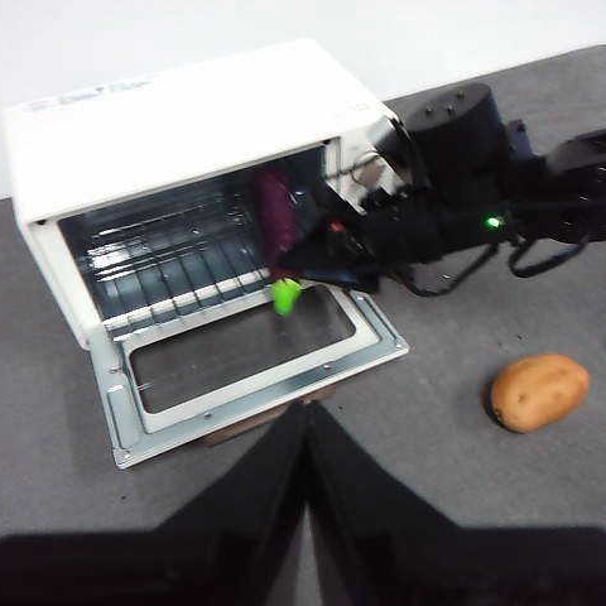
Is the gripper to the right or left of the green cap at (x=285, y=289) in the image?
right
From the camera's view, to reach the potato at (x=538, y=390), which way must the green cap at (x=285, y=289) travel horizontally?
right
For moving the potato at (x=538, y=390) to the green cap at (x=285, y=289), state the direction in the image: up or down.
up
